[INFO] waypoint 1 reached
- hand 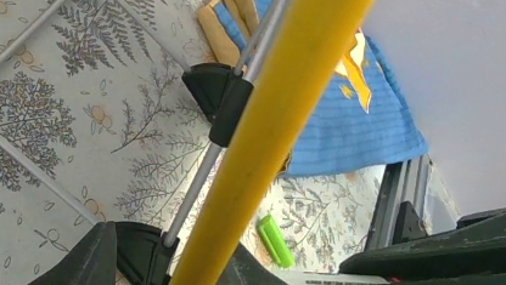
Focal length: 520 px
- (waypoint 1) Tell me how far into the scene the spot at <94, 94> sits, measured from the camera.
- Approximately 305mm.
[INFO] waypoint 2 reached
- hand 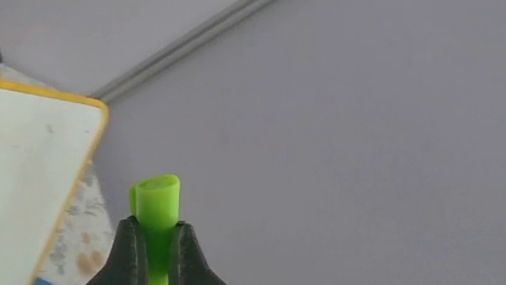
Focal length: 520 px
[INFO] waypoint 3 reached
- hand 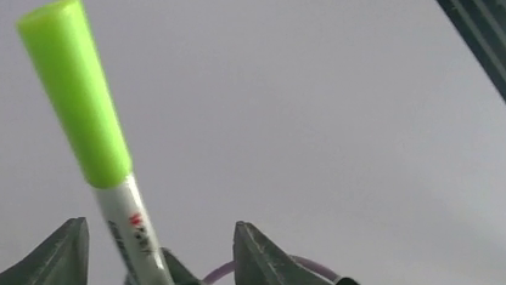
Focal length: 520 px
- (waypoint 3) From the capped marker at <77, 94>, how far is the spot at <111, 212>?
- It's about 32mm.
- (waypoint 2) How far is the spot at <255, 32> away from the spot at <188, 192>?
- The distance is about 311mm.
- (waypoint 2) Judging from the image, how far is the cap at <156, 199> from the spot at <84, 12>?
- I get 761mm.
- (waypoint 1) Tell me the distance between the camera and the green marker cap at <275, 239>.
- It's about 401mm away.
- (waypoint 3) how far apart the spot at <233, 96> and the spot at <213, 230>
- Approximately 208mm.
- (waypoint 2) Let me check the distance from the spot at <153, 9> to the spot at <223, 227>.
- 390mm or so.
